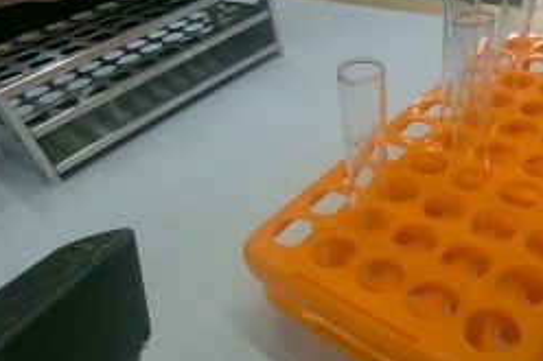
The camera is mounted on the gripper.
I need to know which is nearer the camera, the metal rack located at (64, 88) or the orange rack located at (449, 296). Format: JSON -> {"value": "orange rack"}
